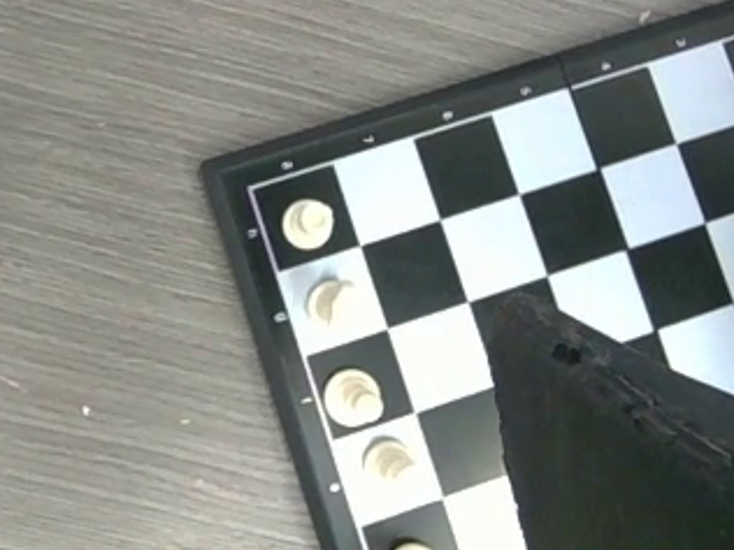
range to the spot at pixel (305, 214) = 0.357 meters
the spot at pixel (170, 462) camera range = 0.370 meters
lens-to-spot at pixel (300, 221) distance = 0.357 meters
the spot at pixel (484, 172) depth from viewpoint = 0.381 meters
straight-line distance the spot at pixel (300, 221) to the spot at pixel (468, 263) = 0.065 meters
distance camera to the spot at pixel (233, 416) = 0.375 meters
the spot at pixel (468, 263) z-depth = 0.379 meters
